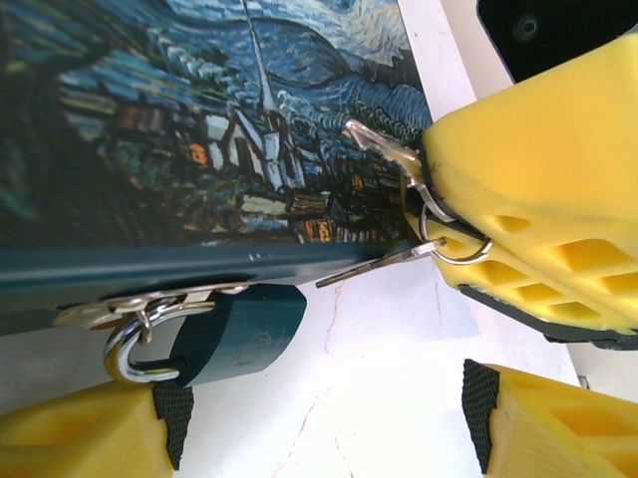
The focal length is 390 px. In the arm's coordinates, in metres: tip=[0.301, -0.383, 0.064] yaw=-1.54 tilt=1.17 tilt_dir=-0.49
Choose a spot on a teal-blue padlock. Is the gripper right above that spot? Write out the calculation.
Teal-blue padlock: at (234, 334)
Spot straight below the gripper: (210, 397)
Gap right in the picture ≈ -0.027 m, ignoring height (the point only appears right of the landing spot because of the viewpoint)
Gap up in the picture ≈ 0.007 m
Picture right, in the arm's axes = (cos(yaw), sin(yaw)) = (cos(-1.54), sin(-1.54)) = (0.031, -1.000)
Picture up, in the arm's axes = (-sin(yaw), cos(yaw)) = (1.000, 0.031)
Move = gap right * picture right + gap up * picture up = -0.027 * (0.031, -1.000) + 0.007 * (1.000, 0.031) = (0.006, 0.027) m
New position = tip + move = (0.301, -0.383) + (0.006, 0.027) = (0.307, -0.356) m
Distance to move = sqrt(0.006^2 + 0.027^2) = 0.028 m
Lined up (within 0.02 m)? 0.028 >= 0.02, so no
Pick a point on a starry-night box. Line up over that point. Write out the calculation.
Starry-night box: at (199, 119)
Spot straight below the gripper: (210, 397)
Gap right in the picture ≈ -0.055 m
Gap up in the picture ≈ 0.028 m
Picture right, in the arm's axes = (cos(yaw), sin(yaw)) = (cos(-1.54), sin(-1.54)) = (0.031, -1.000)
Picture up, in the arm's axes = (-sin(yaw), cos(yaw)) = (1.000, 0.031)
Move = gap right * picture right + gap up * picture up = -0.055 * (0.031, -1.000) + 0.028 * (1.000, 0.031) = (0.026, 0.056) m
New position = tip + move = (0.301, -0.383) + (0.026, 0.056) = (0.327, -0.327) m
Distance to move = sqrt(0.026^2 + 0.056^2) = 0.062 m
Already lined up (within 0.02 m)? 0.062 >= 0.02, so no
